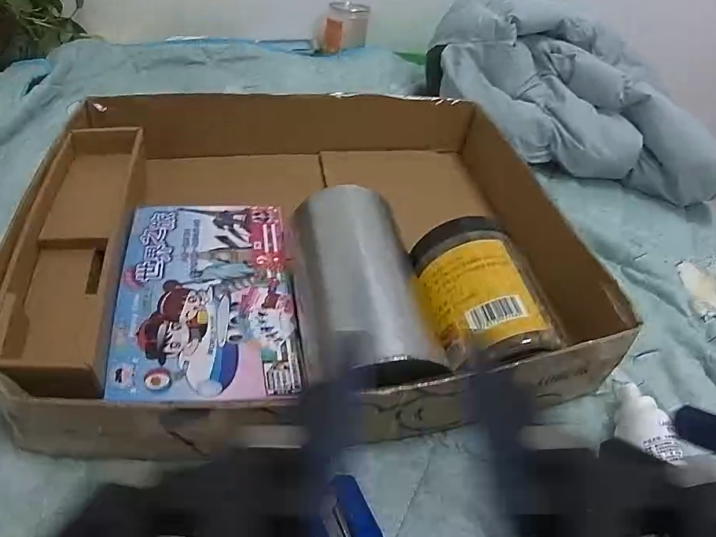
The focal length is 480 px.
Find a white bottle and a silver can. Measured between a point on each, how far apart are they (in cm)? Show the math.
White bottle: at (643, 417), depth ≈ 31.0 cm
Silver can: at (360, 277), depth ≈ 30.0 cm
Gap across the image ≈ 23.4 cm
Depth gap = 31.0 − 30.0 = 1.0 cm
Total distance = √(gap across the image² + depth gap²) = √(23.4² + 1.0²) = 23.4 cm
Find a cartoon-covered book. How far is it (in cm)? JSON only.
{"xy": [207, 300], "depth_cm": 31.6}
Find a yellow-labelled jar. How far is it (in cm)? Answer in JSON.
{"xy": [485, 289], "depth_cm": 31.2}
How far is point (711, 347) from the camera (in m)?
0.406
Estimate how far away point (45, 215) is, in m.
0.319
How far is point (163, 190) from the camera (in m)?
0.457
